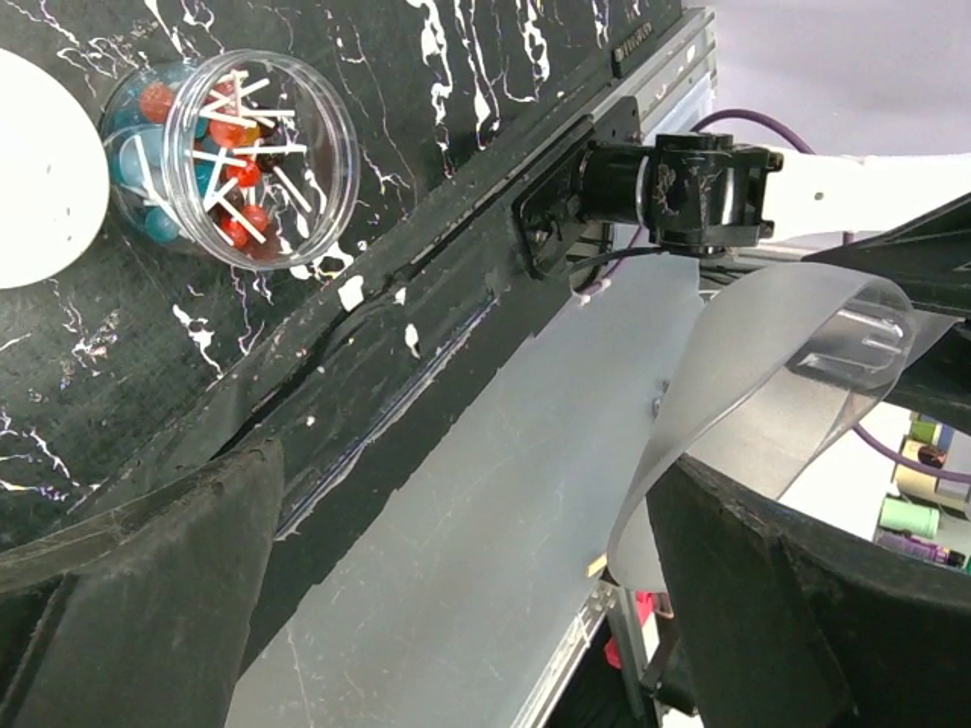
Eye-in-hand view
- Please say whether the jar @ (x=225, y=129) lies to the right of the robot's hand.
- no
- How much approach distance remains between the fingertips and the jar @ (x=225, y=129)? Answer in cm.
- approximately 16.6 cm
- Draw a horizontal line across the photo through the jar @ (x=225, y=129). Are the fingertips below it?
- yes
